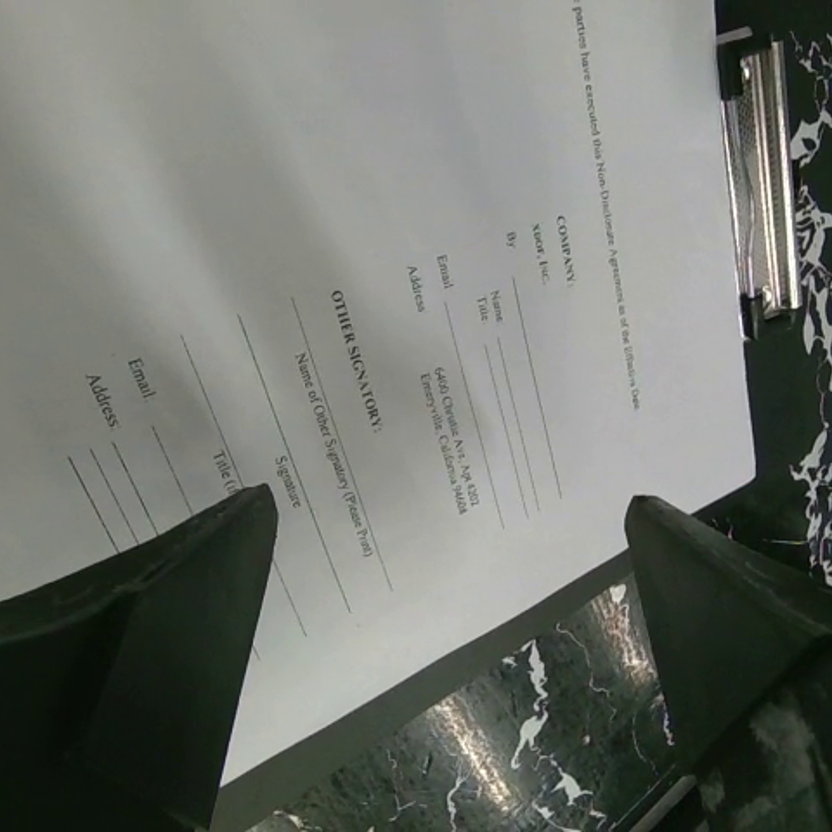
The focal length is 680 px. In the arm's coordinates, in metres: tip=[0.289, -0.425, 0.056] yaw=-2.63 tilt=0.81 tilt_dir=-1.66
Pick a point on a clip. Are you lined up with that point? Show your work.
Clip: at (768, 174)
Where the gripper would land, going straight down: (381, 465)
Error right in the image ≈ 0.142 m
Error up in the image ≈ 0.085 m
Image right, in the arm's axes = (cos(yaw), sin(yaw)) = (cos(-2.63), sin(-2.63)) = (-0.872, -0.490)
Image up, in the arm's axes = (-sin(yaw), cos(yaw)) = (0.490, -0.872)
Move = error right × image right + error up × image up = 0.142 × (-0.872, -0.490) + 0.085 × (0.490, -0.872) = (-0.082, -0.144) m
Target = tip + move = (0.289, -0.425) + (-0.082, -0.144) = (0.207, -0.569) m
Length of the move = √((-0.082)² + (-0.144)²) = 0.166 m
Lined up (within 0.02 m)? 0.166 ≥ 0.02, so no
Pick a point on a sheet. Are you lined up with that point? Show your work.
Sheet: at (342, 260)
Where the gripper would land, going straight down: (381, 465)
Error right in the image ≈ -0.010 m
Error up in the image ≈ 0.054 m
Image right, in the arm's axes = (cos(yaw), sin(yaw)) = (cos(-2.63), sin(-2.63)) = (-0.872, -0.490)
Image up, in the arm's axes = (-sin(yaw), cos(yaw)) = (0.490, -0.872)
Move = error right × image right + error up × image up = -0.010 × (-0.872, -0.490) + 0.054 × (0.490, -0.872) = (0.035, -0.042) m
Target = tip + move = (0.289, -0.425) + (0.035, -0.042) = (0.324, -0.467) m
Length of the move = √(0.035² + (-0.042)²) = 0.055 m
Lined up (within 0.02 m)? 0.055 ≥ 0.02, so no
